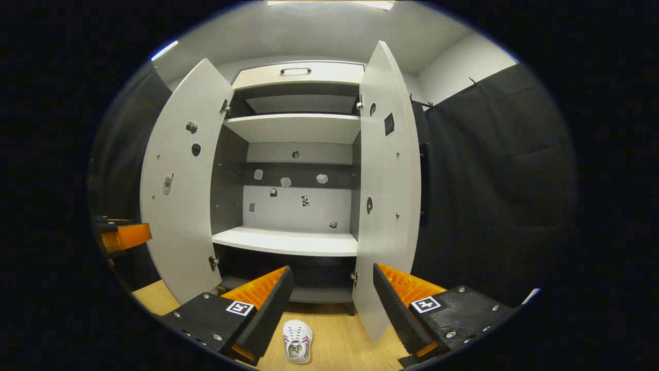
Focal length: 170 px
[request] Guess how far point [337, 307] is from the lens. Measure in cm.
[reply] 47.4 centimetres
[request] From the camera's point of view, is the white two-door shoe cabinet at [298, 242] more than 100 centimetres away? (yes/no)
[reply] No
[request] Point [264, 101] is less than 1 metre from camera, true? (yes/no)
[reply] Yes
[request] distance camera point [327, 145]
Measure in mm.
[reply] 730 millimetres
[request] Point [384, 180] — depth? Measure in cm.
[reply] 27.1 centimetres
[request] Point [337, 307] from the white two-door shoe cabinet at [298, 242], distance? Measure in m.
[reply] 0.352 metres
